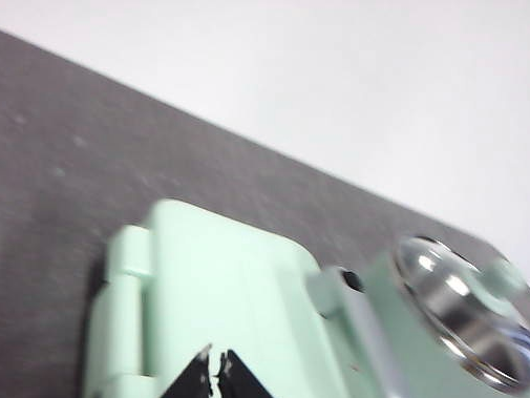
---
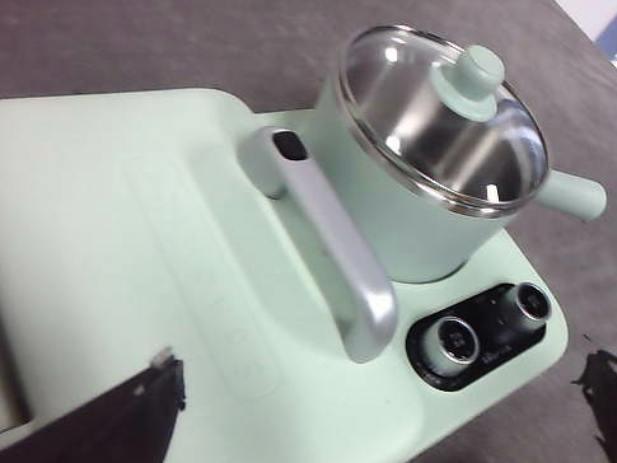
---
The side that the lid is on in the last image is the right.
